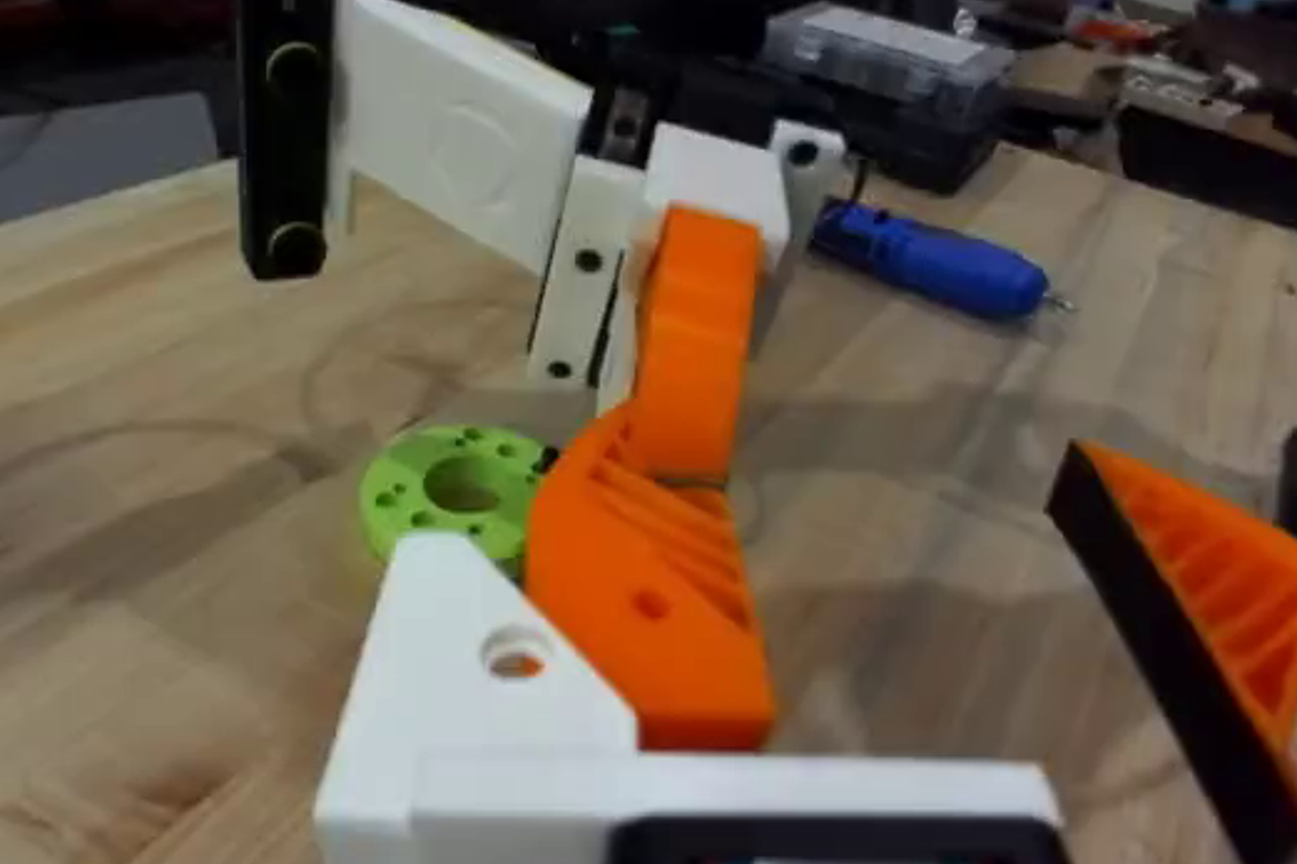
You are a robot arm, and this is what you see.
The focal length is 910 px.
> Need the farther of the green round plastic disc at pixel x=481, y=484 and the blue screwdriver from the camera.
My answer is the blue screwdriver.
